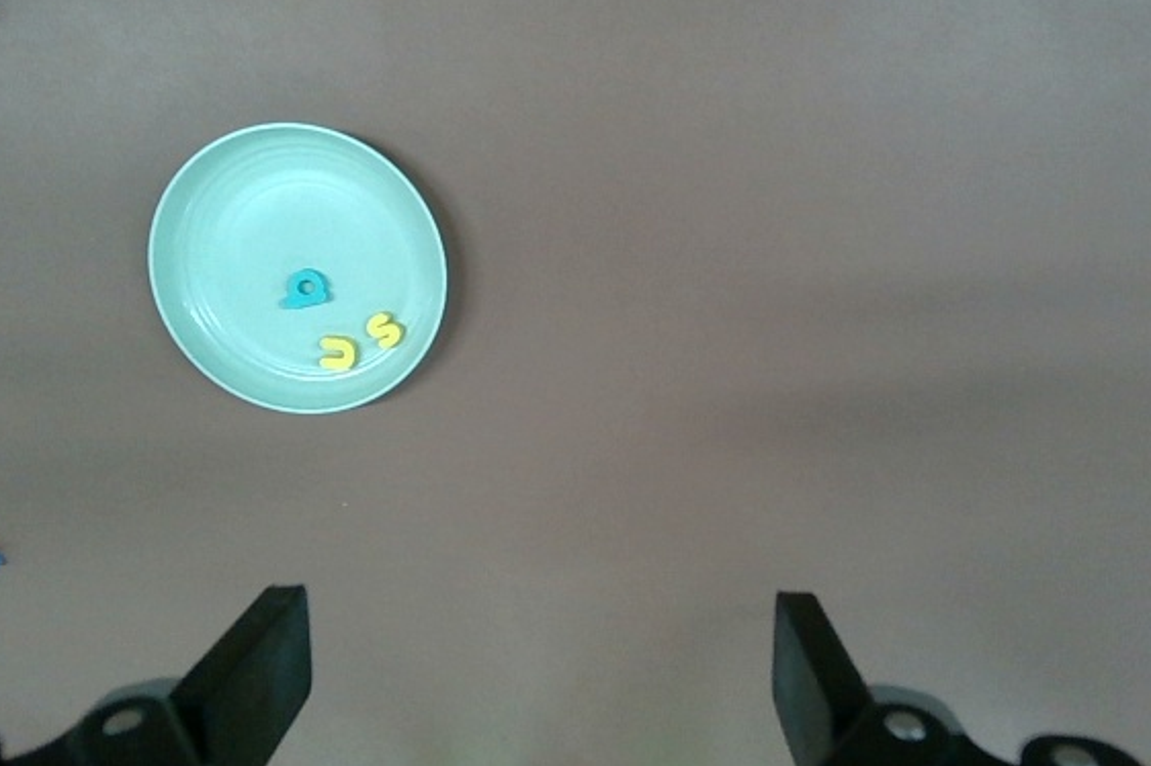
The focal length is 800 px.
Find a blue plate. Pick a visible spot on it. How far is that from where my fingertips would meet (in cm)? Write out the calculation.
Where the fingertips would meet: at (549, 609), depth ≈ 16.4 cm
Blue plate: at (283, 205), depth ≈ 54.0 cm
Forward = object depth - fingertip depth = 54.0 - 16.4 = 37.6 cm
Right of the fingertips ≈ -20.6 cm
Down from the fingertips ≈ -13.8 cm
Distance = √(forward² + right² + down²) = √(37.6² + (-20.6)² + (-13.8)²) = 45.0 cm
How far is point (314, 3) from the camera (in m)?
0.515
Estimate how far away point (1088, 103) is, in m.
0.548
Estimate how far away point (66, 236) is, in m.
0.546
